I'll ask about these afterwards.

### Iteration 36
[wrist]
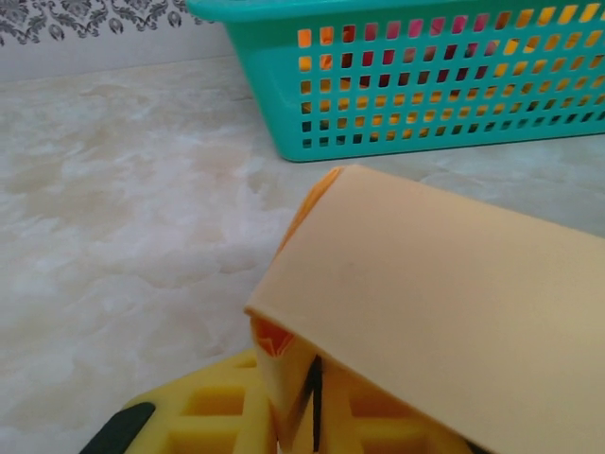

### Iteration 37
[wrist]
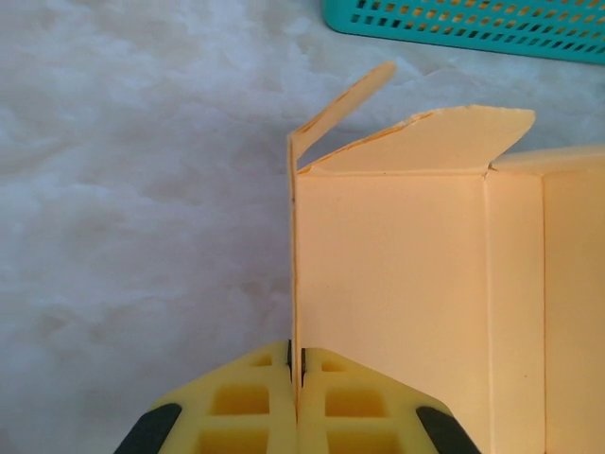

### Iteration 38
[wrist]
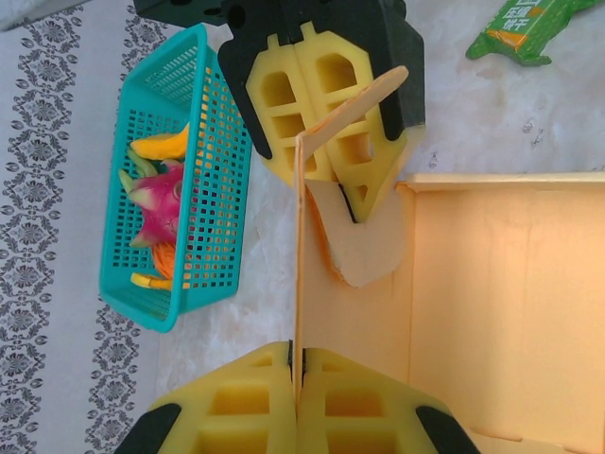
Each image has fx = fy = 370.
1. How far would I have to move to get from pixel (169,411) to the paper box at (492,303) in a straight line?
0.198 m
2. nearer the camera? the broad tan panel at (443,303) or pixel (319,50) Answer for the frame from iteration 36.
the broad tan panel at (443,303)
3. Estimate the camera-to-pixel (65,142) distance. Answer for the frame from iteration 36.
0.294 m
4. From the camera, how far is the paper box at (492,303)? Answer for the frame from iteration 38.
0.209 m
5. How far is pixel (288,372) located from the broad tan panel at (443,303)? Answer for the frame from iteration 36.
0.029 m
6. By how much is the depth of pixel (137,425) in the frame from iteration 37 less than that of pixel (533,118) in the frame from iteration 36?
0.173 m
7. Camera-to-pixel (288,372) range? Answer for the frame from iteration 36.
0.065 m
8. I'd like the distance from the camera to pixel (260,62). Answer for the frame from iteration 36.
0.186 m
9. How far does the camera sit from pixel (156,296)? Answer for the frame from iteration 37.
0.189 m
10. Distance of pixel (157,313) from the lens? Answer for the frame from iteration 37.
0.185 m
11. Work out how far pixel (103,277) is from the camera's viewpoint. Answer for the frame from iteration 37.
0.188 m
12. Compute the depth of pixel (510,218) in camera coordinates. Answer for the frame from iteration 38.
0.201 m
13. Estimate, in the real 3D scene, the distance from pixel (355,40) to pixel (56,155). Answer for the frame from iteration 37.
0.228 m
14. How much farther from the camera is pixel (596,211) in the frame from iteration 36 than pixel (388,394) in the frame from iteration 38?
0.136 m
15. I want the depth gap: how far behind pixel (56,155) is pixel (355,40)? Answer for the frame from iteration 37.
0.080 m
